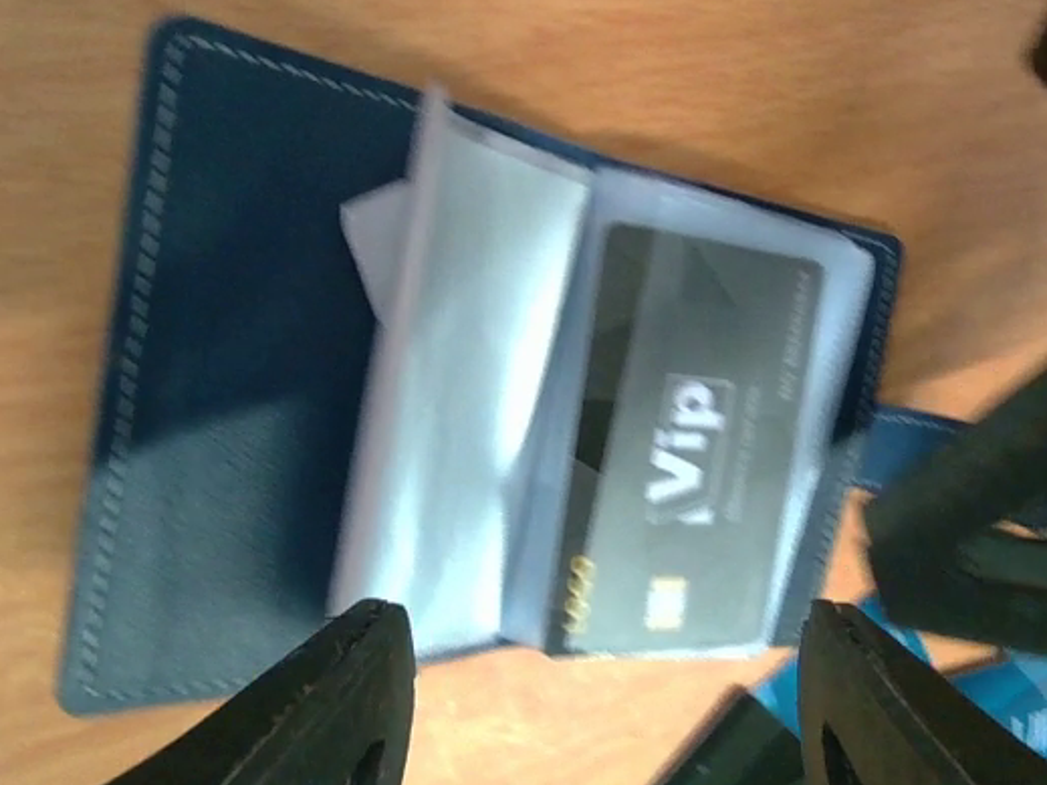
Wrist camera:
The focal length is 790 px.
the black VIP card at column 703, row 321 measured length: 8.5 cm
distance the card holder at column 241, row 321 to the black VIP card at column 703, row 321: 8.7 cm
